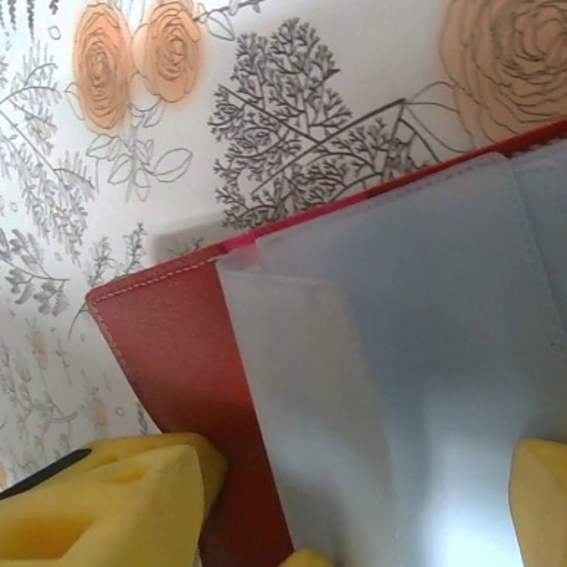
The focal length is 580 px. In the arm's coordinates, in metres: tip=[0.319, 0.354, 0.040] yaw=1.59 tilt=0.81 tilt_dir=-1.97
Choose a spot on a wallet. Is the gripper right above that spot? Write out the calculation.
Wallet: pixel (558, 284)
Spot straight below the gripper: (412, 438)
Gap right in the image ≈ 0.026 m
Gap up in the image ≈ 0.032 m
Image right, in the arm's axes = (cos(yaw), sin(yaw)) = (cos(1.59), sin(1.59)) = (-0.019, 1.000)
Image up, in the arm's axes = (-sin(yaw), cos(yaw)) = (-1.000, -0.019)
Move = gap right × image right + gap up × image up = 0.026 × (-0.019, 1.000) + 0.032 × (-1.000, -0.019) = (-0.032, 0.025) m
Goal = tip + move = (0.319, 0.354) + (-0.032, 0.025) = (0.287, 0.379) m
Length of the move = √((-0.032)² + 0.025²) = 0.041 m
Lined up (within 0.02 m)? 0.041 ≥ 0.02, so no
